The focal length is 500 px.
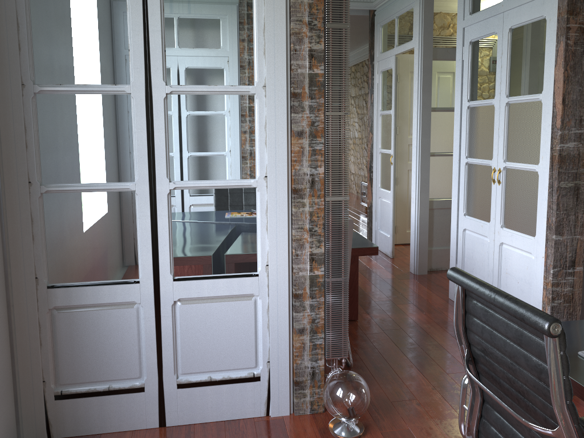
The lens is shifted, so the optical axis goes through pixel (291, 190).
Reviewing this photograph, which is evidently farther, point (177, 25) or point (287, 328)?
point (287, 328)

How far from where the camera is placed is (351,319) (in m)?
3.75

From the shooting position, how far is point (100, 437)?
7.70 feet

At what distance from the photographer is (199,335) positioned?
241 centimetres

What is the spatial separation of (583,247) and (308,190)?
1452 mm

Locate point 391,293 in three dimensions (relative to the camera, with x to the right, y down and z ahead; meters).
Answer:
(0.86, 0.89, 4.36)

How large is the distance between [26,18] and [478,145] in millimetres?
3017

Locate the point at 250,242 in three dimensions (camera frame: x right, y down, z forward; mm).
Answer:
(-200, 245, 2407)

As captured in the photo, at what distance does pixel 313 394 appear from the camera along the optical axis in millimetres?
2515

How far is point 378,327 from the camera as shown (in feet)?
11.9

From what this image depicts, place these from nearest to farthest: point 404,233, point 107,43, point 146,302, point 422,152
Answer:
point 107,43, point 146,302, point 422,152, point 404,233

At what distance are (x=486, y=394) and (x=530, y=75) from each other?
2307 mm

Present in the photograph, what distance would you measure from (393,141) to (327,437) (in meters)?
3.60

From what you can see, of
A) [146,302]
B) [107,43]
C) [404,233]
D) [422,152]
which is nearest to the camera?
[107,43]

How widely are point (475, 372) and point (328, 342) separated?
1.08 m

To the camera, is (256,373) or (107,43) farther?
(256,373)

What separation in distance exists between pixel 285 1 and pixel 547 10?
5.49 ft

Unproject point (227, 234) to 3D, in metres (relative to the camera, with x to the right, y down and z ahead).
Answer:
(-0.31, 0.21, 2.38)

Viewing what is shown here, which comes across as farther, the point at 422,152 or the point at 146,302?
the point at 422,152

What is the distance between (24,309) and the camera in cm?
224

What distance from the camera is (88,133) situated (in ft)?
7.30

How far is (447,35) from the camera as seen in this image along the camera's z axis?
6.03 meters

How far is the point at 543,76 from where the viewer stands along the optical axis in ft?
9.93
